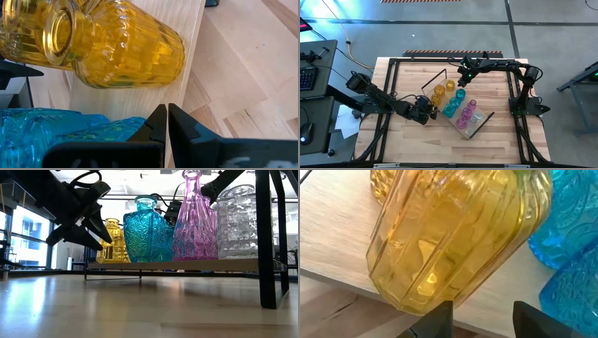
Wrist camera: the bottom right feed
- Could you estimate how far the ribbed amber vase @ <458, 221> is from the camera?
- About 8.0 centimeters.
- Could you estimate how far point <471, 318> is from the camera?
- About 14.5 centimeters.
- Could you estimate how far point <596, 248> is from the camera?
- About 13.0 centimeters.
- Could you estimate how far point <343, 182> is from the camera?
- About 15.9 centimeters.
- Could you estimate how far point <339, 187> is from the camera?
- About 15.5 centimeters.
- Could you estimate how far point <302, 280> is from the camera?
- About 16.1 centimeters.
